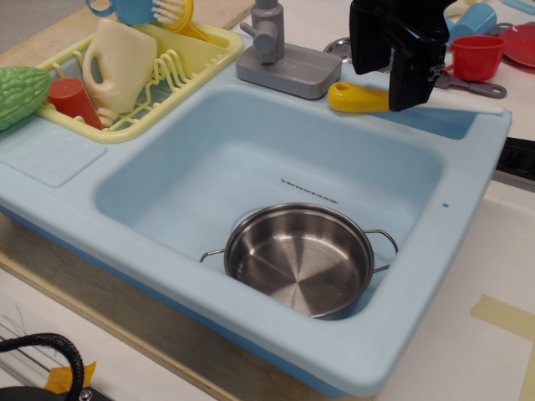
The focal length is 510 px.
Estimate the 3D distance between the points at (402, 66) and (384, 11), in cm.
3.6
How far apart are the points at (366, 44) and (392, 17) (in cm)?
5.6
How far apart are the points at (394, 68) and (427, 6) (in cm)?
4.1
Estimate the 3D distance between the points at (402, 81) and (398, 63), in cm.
1.1
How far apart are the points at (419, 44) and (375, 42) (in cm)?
6.8
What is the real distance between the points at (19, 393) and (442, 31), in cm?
30.4
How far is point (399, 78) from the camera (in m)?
0.319
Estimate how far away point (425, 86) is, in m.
0.338
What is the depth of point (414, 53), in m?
0.304
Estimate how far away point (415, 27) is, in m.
0.296
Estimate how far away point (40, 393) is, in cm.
26.5
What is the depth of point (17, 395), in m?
0.264
